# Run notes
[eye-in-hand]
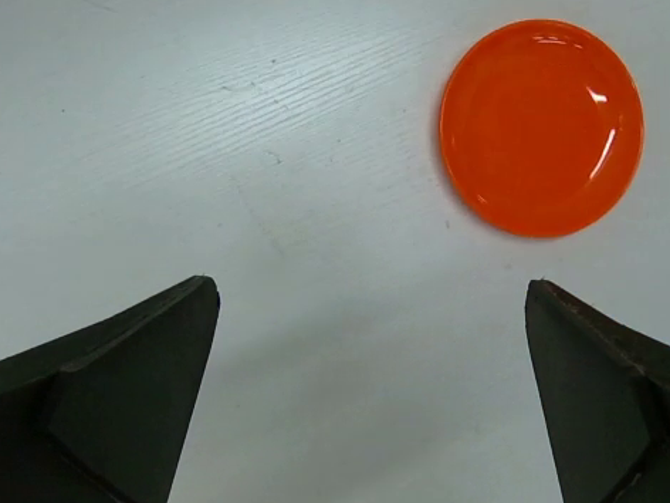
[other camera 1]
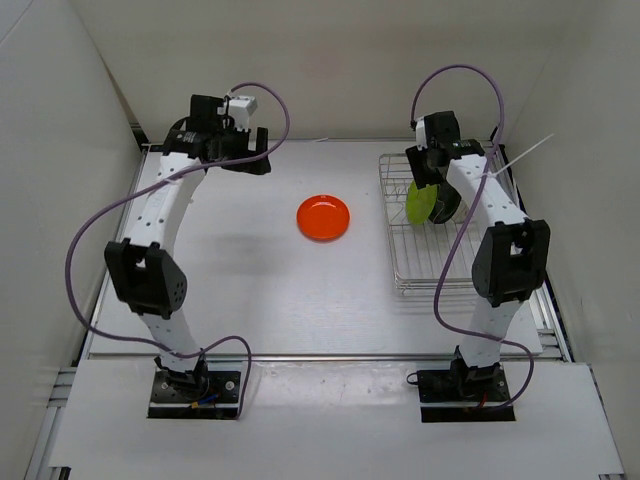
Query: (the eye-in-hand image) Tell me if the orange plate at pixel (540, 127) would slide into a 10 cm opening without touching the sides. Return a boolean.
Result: False
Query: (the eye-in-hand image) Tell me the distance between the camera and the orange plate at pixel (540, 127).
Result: Approximately 39.6 cm.
